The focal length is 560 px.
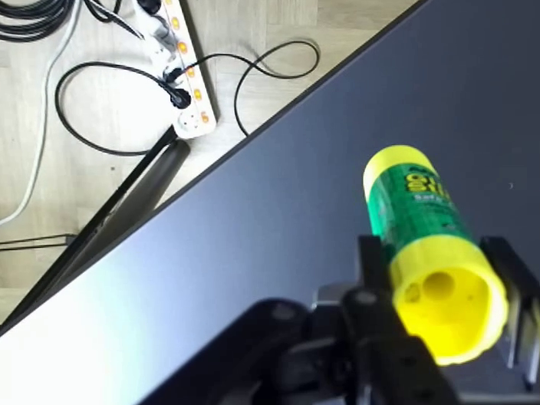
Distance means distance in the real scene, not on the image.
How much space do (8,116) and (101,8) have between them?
28.3 cm

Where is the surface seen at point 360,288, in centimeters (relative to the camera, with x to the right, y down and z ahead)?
(2.1, 2.0, 13.0)

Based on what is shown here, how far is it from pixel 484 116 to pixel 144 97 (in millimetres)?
857

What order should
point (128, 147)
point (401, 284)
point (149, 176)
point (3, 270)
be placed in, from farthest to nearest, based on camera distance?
point (3, 270) > point (128, 147) > point (149, 176) > point (401, 284)

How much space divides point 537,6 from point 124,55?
0.880 m

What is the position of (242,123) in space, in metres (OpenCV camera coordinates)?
(-0.051, -0.155, 1.116)

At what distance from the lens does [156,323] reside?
0.395 m

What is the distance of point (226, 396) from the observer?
3.76 inches

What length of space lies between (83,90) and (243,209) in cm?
83.8

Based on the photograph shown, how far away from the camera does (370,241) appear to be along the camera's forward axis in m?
0.159

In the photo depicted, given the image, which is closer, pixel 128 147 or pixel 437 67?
pixel 437 67

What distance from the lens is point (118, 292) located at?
1.274 ft

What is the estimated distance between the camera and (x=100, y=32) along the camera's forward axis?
41.98 inches

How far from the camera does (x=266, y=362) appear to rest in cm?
10.5

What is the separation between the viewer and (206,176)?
360 mm

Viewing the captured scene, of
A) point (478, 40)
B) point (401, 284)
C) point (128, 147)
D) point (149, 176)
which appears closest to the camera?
point (401, 284)

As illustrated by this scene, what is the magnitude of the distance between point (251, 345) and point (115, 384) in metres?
0.337

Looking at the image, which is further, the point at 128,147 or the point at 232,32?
the point at 128,147

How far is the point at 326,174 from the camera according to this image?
357 millimetres

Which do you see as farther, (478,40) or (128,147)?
(128,147)

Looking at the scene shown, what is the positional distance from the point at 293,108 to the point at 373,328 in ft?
0.808

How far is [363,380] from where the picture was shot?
3.91 inches

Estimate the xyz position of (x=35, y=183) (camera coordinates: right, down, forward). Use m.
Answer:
(-0.461, -0.037, 1.179)
